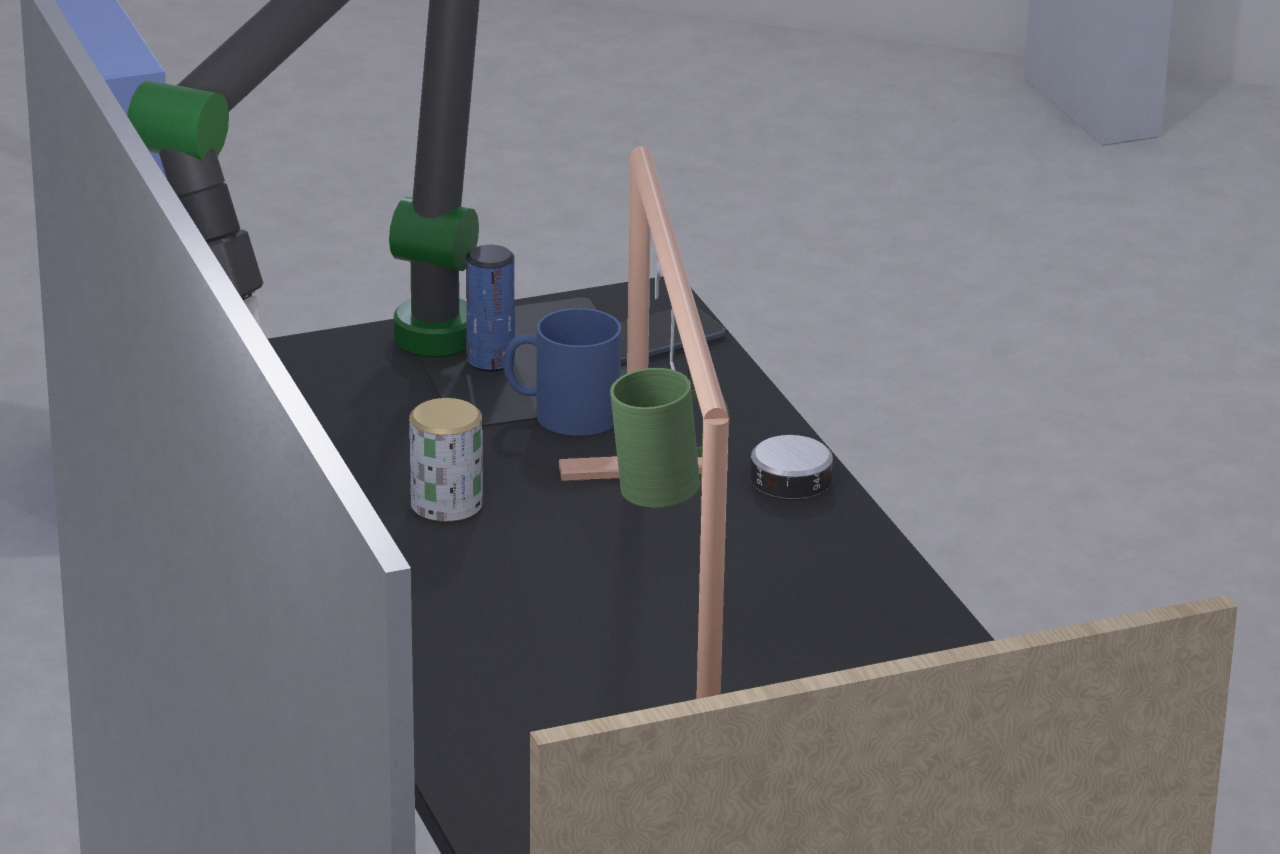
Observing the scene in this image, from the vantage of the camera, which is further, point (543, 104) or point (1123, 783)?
point (543, 104)

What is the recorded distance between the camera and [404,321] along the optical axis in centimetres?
414.6

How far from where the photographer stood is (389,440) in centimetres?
398.5

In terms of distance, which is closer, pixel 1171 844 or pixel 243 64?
pixel 1171 844

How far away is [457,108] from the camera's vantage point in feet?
13.317

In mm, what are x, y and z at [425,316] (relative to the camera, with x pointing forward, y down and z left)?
(4142, -122, 238)

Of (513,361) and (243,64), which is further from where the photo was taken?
(513,361)

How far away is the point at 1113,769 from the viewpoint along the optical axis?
10.561 feet

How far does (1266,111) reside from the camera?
687.9 centimetres

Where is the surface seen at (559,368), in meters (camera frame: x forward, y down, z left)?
(3.961, -0.062, 0.085)

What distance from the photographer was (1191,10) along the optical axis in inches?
273.83

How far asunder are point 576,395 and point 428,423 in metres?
0.235

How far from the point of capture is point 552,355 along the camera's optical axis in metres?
3.959

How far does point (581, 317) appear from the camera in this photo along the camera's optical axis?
4.024m

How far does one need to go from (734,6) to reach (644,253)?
3469 millimetres

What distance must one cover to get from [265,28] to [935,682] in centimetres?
110.1

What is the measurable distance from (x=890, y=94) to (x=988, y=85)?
0.192m

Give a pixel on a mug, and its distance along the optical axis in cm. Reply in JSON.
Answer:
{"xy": [656, 437], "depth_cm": 343.7}
